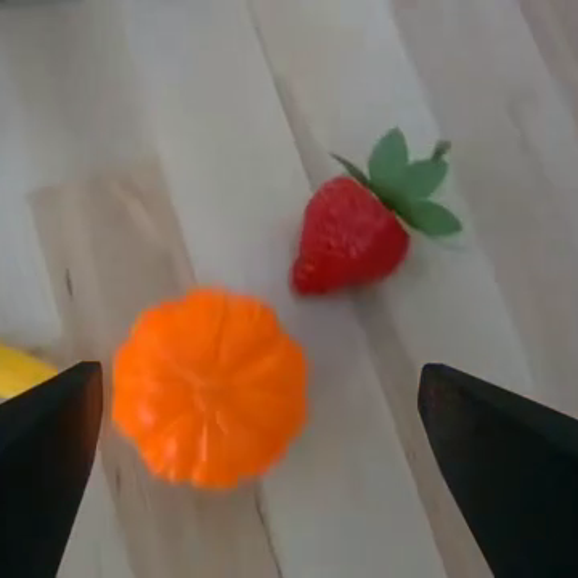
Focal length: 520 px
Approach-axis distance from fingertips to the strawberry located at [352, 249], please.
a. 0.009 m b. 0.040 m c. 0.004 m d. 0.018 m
b
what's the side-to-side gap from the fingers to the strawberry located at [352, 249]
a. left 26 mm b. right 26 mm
b
